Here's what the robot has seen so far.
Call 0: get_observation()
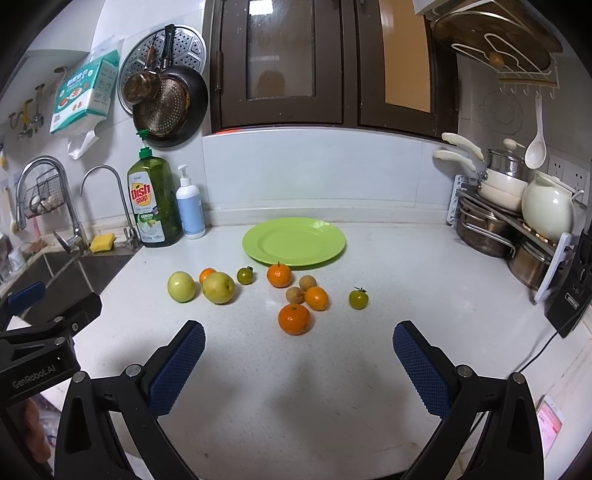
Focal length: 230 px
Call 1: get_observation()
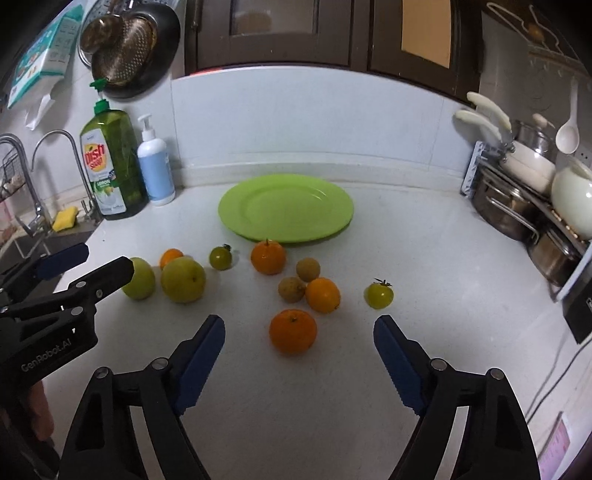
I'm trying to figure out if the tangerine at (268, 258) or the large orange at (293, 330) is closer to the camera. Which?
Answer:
I'd say the large orange.
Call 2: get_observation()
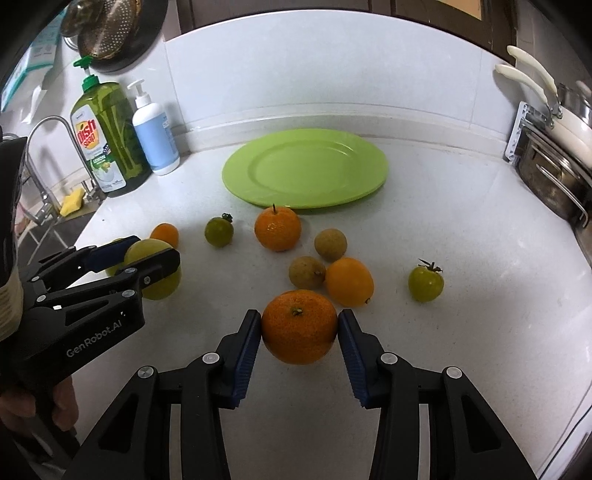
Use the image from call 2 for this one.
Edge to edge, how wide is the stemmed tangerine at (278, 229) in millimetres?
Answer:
Maybe 41 mm.
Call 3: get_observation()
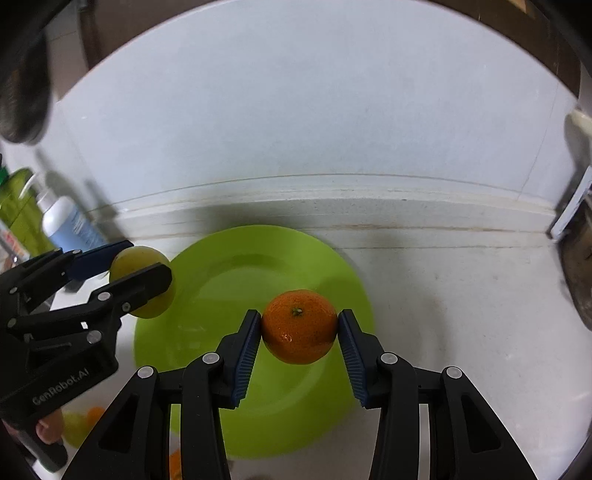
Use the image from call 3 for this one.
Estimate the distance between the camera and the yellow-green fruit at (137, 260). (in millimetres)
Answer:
I'd say 118 mm.
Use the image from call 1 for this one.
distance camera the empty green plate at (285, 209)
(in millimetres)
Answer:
Approximately 376 mm.
